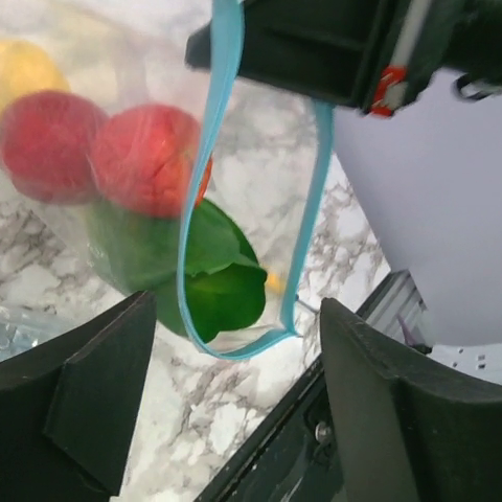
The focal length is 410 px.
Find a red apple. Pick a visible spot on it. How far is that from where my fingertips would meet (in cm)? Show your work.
Where the fingertips would meet: pixel (234, 307), depth ≈ 14.9 cm
Red apple: pixel (142, 151), depth ≈ 21.4 cm
Forward = object depth - fingertip depth = 21.4 - 14.9 = 6.5 cm
Right of the fingertips ≈ -5.1 cm
Down from the fingertips ≈ -7.4 cm
Distance = sqrt(forward^2 + right^2 + down^2) = sqrt(6.5^2 + (-5.1)^2 + (-7.4)^2) = 11.1 cm
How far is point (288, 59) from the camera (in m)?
0.178
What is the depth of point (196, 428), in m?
0.424
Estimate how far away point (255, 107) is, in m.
0.625
